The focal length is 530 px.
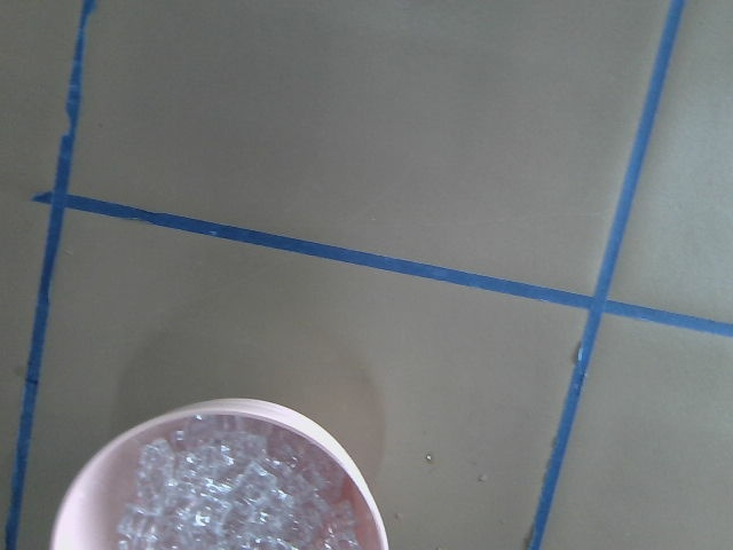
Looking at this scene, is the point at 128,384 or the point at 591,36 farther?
the point at 128,384

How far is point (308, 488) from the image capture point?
0.367 m

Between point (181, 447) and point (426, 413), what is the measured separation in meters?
0.179

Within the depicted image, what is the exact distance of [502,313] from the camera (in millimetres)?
400

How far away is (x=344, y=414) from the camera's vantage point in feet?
1.337

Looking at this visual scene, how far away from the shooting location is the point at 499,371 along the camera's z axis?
0.405 metres

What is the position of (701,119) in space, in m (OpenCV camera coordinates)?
(0.243, -0.112, 0.384)

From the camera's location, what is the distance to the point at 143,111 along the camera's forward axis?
1.242 ft

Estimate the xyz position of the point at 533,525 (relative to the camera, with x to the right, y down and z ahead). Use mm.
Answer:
(132, 201, 421)

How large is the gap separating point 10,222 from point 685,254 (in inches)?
19.69

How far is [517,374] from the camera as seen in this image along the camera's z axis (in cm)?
40.6

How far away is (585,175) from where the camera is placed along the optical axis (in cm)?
38.8

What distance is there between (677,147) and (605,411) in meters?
0.206

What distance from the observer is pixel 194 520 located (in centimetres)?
36.3

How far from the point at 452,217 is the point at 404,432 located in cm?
16.9

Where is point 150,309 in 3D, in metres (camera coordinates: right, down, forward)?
(-0.162, 0.027, 0.396)

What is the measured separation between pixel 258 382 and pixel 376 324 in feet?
0.328

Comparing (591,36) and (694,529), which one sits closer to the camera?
(591,36)

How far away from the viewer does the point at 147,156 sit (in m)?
0.382

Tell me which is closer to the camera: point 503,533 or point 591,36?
point 591,36

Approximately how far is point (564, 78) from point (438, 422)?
0.888ft
